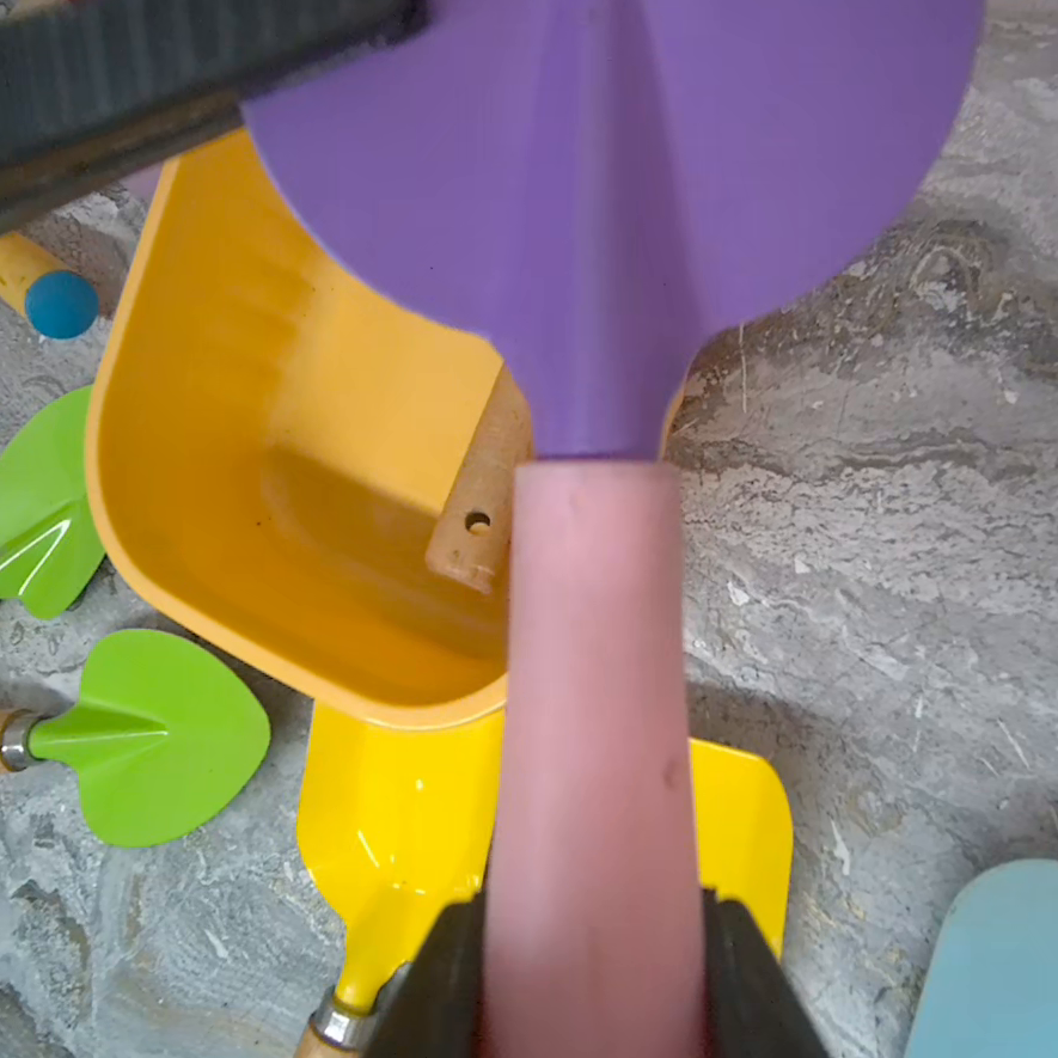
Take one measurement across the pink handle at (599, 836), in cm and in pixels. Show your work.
Actual span: about 1.9 cm
Endpoints: (496, 836), (696, 836)
Apparent span = 696 - 496 = 200 px
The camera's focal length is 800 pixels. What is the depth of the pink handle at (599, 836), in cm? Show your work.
Depth = focal length * actual span / apparent span = 800 * 1.9 / 200 = 7.6 cm
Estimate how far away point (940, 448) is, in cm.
22.2
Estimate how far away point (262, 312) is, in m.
0.274
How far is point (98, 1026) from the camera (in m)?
0.293
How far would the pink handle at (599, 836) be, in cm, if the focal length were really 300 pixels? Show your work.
Depth = focal length * actual span / apparent span = 300 * 1.9 / 200 = 2.9 cm
